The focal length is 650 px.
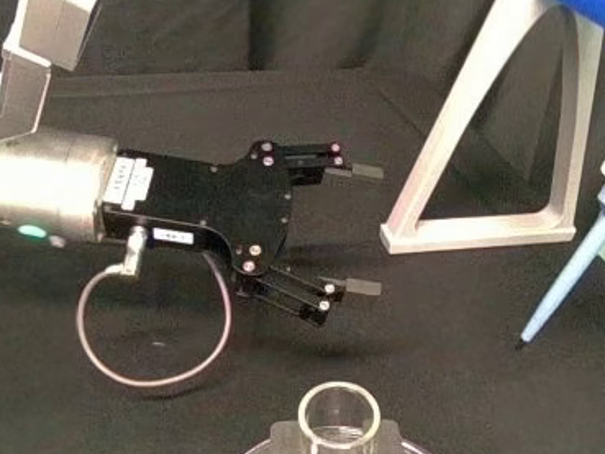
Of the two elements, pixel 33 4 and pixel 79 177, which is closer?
pixel 33 4

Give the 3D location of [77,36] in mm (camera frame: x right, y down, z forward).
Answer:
(-81, -69, 232)

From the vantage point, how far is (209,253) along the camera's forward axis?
35.8 cm

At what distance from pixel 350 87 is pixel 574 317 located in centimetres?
39.1

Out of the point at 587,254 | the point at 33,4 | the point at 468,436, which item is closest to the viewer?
the point at 33,4

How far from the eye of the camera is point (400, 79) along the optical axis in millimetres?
787

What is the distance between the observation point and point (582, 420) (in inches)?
15.53

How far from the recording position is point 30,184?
31.8cm

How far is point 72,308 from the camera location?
42.6cm

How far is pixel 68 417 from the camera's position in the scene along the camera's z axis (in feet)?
1.170

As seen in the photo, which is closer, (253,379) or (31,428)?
(31,428)

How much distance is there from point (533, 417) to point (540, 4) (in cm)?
25.8

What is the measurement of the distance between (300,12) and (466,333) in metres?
0.458

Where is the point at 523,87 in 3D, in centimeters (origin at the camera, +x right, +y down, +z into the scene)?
(27.6, -17.4, 81.5)

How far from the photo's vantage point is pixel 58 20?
22.7 centimetres

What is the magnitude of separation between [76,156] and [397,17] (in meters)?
0.541

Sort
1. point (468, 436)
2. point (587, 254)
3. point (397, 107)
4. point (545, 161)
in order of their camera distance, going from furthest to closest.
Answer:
point (545, 161) → point (397, 107) → point (468, 436) → point (587, 254)

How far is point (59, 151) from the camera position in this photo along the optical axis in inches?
12.72

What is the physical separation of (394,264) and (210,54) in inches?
14.84

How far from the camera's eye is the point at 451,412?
392 mm

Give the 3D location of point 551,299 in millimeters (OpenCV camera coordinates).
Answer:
(128, 37, 335)

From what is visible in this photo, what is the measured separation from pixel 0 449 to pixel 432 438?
24.0cm

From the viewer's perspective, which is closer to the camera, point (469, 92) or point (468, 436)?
point (468, 436)
